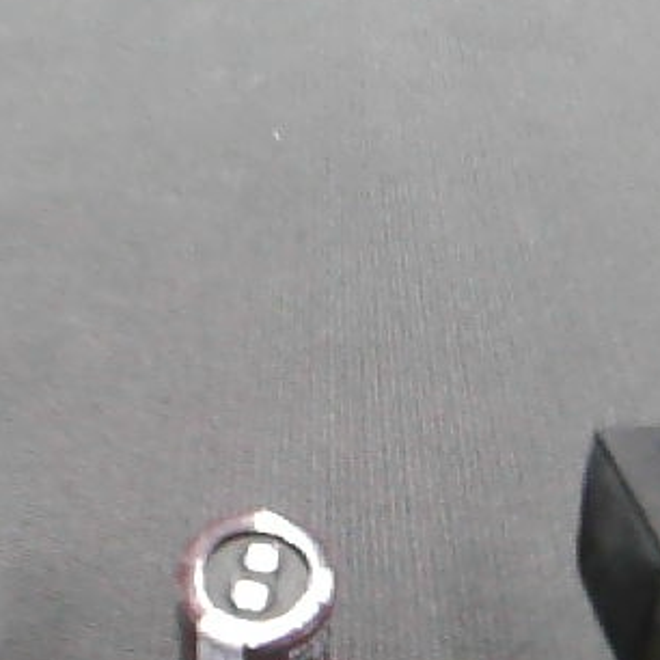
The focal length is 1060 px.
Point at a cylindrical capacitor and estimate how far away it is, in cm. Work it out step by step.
Position in the image: (253, 572)
Endpoints: (182, 635), (326, 635)
Size in pixels = 326 − 182 = 144 px
Actual size ≈ 2.5 cm
Distance = focal length × actual size / size in pixels = 1060 × 2.5 / 144 = 18.4 cm
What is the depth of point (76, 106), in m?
0.432
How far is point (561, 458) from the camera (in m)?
0.286
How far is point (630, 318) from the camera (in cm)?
33.2
